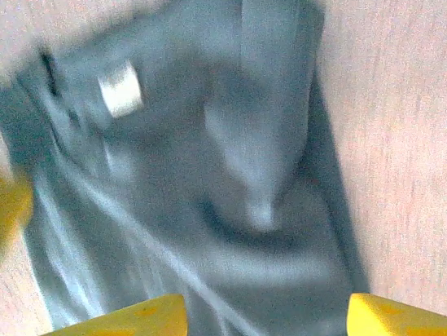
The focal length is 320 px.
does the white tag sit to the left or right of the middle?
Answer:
left
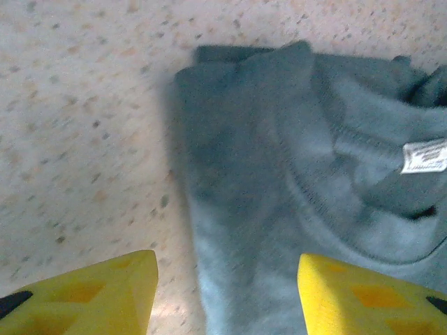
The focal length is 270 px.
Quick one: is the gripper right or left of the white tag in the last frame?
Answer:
left
